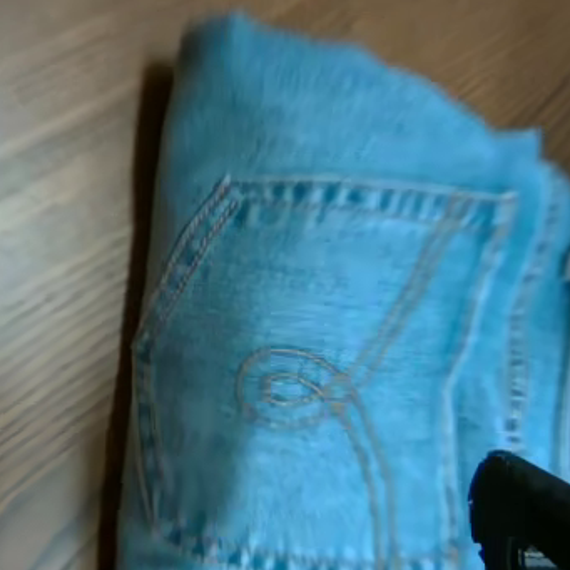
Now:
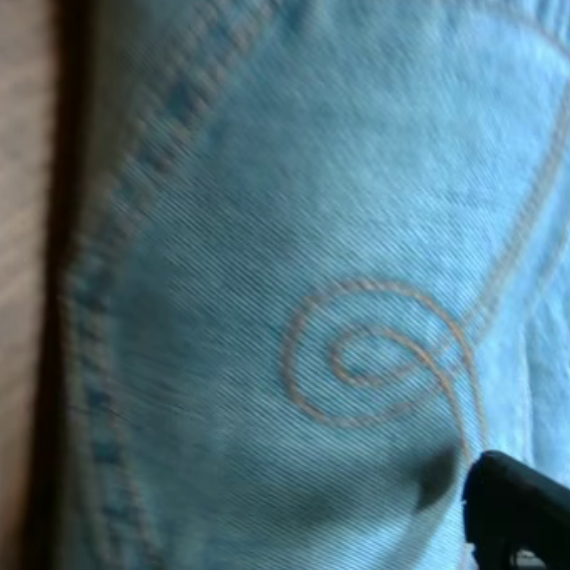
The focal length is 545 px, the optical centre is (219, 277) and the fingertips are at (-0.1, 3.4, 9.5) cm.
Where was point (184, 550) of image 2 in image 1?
[186, 496]
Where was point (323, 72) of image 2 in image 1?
[253, 243]
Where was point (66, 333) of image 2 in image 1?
[132, 374]
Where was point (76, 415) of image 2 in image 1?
[133, 418]
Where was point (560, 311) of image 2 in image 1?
[491, 383]
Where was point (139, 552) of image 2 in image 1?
[162, 496]
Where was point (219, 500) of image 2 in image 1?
[205, 466]
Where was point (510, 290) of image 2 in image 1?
[396, 358]
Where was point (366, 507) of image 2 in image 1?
[290, 477]
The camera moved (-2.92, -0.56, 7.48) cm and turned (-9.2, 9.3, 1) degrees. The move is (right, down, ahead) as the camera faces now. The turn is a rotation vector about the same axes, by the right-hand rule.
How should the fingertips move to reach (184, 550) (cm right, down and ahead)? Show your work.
In image 1: (186, 496)
Lens distortion: small
Corrected for the turn = (186, 496) rotated by (9.2, -9.3, -1) degrees = (102, 404)
Shift in y = 404 - 550 = -146 px
Pixels from centre = 404 - 277 = 127 px
Depth = (focal length * move down - pixels from centre * move ahead) / shift = (545 * (-0.56) - 127 * 7.48) / (-146) = (-305.2 - 949.96) / (-146) = -1255.16 / (-146) = 8.6 cm
Right of the camera = (x - centre x) * depth / focal length = (184 - 219) * 8.6 / 545 = -0.6 cm
Down from the camera = (y - centre y) * depth / focal length = (550 - 277) * 8.6 / 545 = 4.3 cm
From the fingertips = (right, down, depth) - fingertips = (-0.6, 4.3, 8.6) - (-0.1, 3.4, 9.5) = (-0.5, 0.9, -0.9) cm
Between the fingers? yes
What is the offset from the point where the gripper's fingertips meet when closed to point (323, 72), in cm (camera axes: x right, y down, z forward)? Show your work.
In image 1: (253, 243)
Lens distortion: small
Corrected for the turn = (253, 243) rotated by (9.2, -9.3, -1) degrees = (162, 153)
Shift in x = 162 - 323 = -161 px
Pixels from centre = 162 - 219 = -57 px
Depth = (focal length * move right - pixels from centre * move ahead) / shift = (545 * (-2.92) - (-57) * 7.48) / (-161) = (-1591.4 - (-426.36)) / (-161) = -1165.04 / (-161) = 7.2 cm
Right of the camera = (x - centre x) * depth / focal length = (323 - 219) * 7.2 / 545 = 1.4 cm
Down from the camera = (y - centre y) * depth / focal length = (72 - 277) * 7.2 / 545 = -2.7 cm
From the fingertips = (right, down, depth) - fingertips = (1.4, -2.7, 7.2) - (-0.1, 3.4, 9.5) = (1.5, -6.1, -2.3) cm
Between the fingers? no
